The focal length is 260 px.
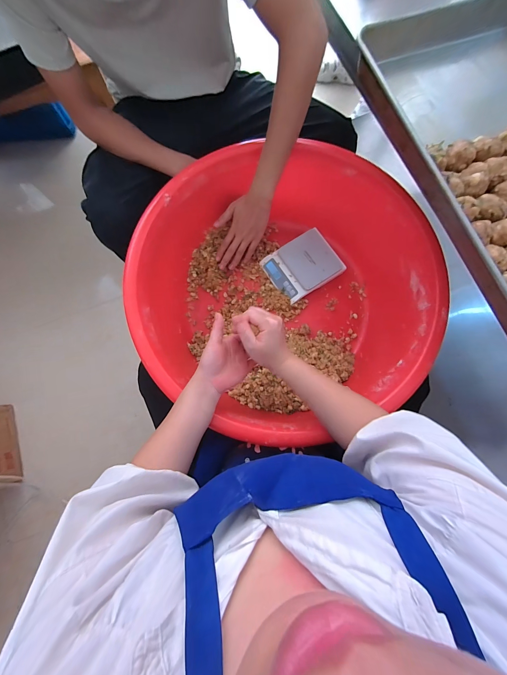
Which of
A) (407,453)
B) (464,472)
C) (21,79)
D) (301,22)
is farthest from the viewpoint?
(21,79)

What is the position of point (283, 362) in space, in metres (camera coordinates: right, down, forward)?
(0.050, 0.042, 0.435)

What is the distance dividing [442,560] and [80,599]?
27.8 centimetres

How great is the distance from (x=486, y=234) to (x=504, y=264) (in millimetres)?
49

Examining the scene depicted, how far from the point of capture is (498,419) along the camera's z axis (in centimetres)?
99.1

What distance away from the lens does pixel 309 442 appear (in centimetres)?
45.0

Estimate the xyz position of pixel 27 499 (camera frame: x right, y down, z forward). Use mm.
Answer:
(-895, 643, 1030)

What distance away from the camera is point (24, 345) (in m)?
1.358

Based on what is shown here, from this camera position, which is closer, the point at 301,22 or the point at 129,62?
the point at 301,22

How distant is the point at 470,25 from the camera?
48.3 cm

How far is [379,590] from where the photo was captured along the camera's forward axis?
168 mm

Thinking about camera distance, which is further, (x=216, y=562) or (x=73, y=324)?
(x=73, y=324)

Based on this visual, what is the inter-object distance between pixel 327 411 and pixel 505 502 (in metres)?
0.216

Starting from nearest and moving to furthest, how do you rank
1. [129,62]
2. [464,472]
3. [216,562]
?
[216,562], [464,472], [129,62]

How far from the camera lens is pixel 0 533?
3.252 ft

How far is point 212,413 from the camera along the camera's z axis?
444mm

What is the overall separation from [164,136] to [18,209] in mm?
1615

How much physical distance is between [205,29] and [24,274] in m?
1.462

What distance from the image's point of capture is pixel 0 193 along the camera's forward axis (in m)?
1.571

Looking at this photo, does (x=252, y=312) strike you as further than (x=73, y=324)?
No

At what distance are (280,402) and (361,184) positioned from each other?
0.537m

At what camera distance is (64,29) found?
504 millimetres

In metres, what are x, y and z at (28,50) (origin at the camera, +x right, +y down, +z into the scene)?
(-0.442, -0.565, 0.510)
